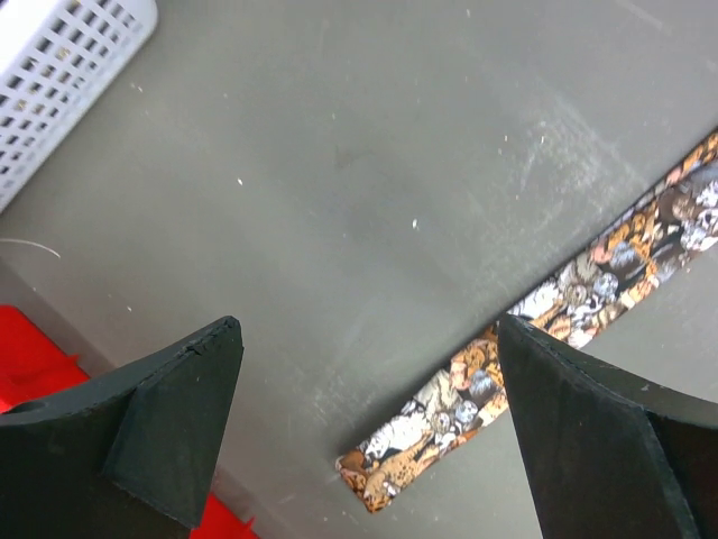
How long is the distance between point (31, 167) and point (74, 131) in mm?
33

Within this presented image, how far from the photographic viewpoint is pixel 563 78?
0.246 meters

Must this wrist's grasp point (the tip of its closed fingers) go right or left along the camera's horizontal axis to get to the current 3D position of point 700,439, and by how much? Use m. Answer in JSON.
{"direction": "right", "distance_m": 0.043}

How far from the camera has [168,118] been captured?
0.265m

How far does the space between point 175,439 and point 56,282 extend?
0.233 metres

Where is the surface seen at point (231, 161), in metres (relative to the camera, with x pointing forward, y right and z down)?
(0.263, -0.080, -0.066)

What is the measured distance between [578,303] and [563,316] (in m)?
0.011

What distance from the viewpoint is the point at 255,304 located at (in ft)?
0.872

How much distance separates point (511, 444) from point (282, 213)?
193 mm

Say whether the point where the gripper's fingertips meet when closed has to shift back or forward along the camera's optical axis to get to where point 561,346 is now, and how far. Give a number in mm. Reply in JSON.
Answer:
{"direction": "back", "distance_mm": 38}

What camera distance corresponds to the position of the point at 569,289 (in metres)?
0.249

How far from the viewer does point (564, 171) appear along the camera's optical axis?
24.9 cm

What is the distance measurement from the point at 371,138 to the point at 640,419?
21.6 centimetres

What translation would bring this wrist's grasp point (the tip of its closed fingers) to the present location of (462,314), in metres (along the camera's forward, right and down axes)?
(0.107, 0.056, 0.007)

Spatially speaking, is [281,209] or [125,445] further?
[281,209]

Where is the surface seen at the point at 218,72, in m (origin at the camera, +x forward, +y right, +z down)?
(0.261, -0.088, -0.119)

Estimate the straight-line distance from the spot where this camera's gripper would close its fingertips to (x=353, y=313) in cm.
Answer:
11.3

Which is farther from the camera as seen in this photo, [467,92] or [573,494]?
[467,92]

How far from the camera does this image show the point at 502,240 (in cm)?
25.3

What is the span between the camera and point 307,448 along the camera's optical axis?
10.52 inches

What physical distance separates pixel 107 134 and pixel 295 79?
0.400ft

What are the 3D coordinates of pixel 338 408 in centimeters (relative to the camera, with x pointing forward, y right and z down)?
(26.5, -1.6, 8.3)

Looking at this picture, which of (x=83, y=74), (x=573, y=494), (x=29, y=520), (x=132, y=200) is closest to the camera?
(x=29, y=520)

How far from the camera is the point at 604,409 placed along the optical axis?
80 millimetres

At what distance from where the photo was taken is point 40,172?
0.272 metres

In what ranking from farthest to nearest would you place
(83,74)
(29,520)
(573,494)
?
1. (83,74)
2. (573,494)
3. (29,520)
